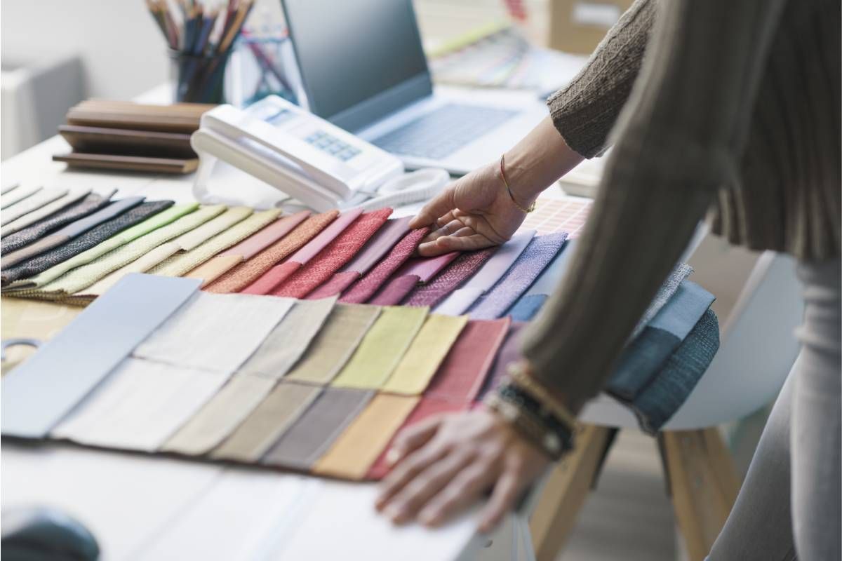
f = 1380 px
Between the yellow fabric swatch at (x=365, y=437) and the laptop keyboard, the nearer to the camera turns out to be the yellow fabric swatch.
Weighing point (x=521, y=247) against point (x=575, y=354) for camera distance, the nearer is point (x=575, y=354).
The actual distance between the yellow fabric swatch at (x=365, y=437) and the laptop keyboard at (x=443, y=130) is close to 75.1 cm.
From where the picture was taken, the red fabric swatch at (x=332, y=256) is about 120.9 cm away.
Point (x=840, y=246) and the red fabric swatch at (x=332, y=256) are 44.7 cm apart.
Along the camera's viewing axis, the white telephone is 137.1 cm out.
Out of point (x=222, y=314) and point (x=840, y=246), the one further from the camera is point (x=222, y=314).
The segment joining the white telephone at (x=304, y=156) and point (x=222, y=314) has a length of 30.9 cm.
